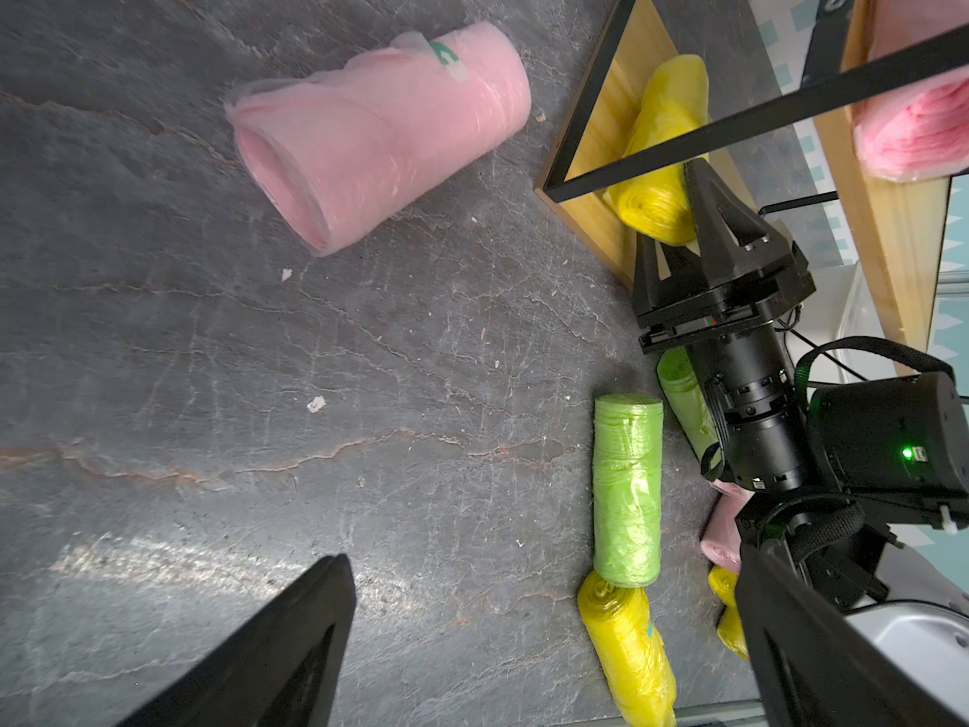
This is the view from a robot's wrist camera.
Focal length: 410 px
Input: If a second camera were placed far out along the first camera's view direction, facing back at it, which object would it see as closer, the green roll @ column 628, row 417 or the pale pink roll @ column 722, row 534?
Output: the pale pink roll
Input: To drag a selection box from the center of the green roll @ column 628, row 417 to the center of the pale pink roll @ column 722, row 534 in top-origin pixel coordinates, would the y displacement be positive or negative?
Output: positive
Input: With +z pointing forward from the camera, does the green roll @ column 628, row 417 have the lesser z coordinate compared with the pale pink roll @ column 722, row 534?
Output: yes
